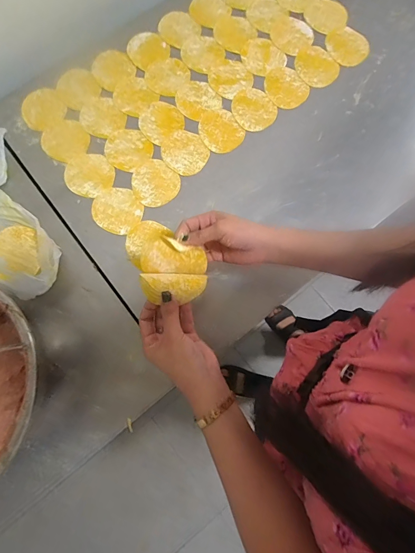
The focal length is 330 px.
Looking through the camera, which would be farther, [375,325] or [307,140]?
[307,140]

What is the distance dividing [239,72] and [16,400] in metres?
0.64

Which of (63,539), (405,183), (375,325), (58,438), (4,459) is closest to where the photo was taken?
(375,325)

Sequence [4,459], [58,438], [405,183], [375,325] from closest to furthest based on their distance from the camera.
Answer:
[375,325], [4,459], [58,438], [405,183]

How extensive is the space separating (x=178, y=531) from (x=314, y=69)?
1.41 m

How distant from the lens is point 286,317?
125.8cm

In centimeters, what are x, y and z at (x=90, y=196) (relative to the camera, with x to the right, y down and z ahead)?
(-19.9, -13.8, 57.2)

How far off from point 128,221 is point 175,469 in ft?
3.33

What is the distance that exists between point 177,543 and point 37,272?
1.14 metres

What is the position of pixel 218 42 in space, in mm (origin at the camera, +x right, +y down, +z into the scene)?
(22, -450, 616)

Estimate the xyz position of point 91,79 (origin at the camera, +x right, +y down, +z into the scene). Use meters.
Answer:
(-0.212, -0.361, 0.602)

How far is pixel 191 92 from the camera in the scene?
0.60 metres

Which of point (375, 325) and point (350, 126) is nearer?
point (375, 325)

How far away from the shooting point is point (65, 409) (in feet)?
1.72

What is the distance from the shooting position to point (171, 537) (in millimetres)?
1184

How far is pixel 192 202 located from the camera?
56.5 cm

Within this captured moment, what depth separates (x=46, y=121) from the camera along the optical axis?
0.59 meters

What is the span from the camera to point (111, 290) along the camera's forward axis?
21.52 inches

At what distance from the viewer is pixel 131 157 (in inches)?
22.99

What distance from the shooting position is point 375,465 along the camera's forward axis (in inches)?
7.54

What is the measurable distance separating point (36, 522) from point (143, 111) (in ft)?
4.18

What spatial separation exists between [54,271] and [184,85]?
406mm

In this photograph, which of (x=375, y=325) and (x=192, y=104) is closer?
(x=375, y=325)
